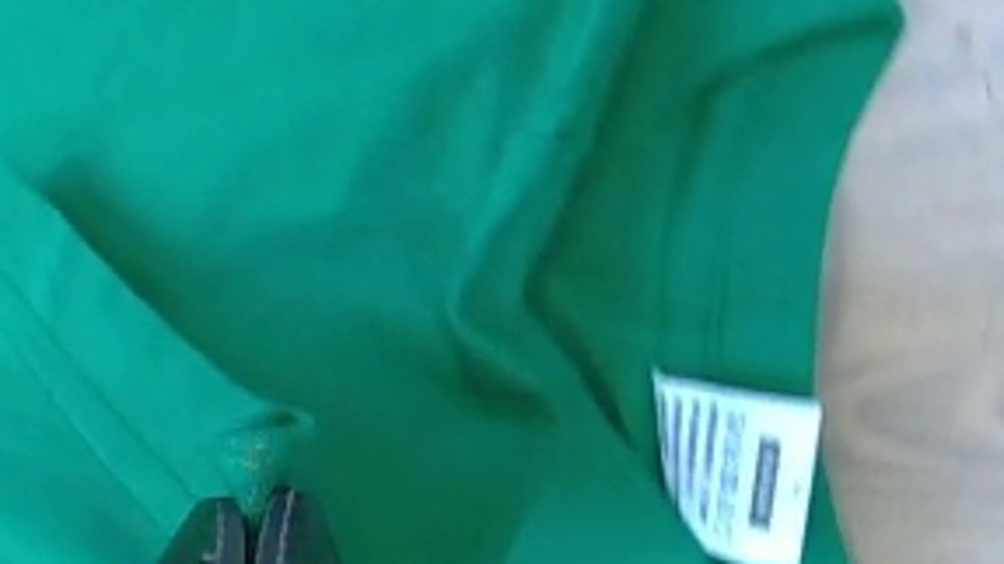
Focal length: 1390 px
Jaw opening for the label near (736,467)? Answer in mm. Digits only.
26

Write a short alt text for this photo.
Gripper tips at the edge of rumpled green cloth

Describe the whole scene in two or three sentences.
A piece of green cloth with folds and stitched hems fills most of the view, lying on a pale surface with a wood-like look. A white tag with dark printing is attached near its right edge. At the bottom left, the dark tips of the gripper are at a folded edge of the cloth.

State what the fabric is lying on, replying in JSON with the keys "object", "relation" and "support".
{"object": "green fabric", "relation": "on", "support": "light wood-look surface"}

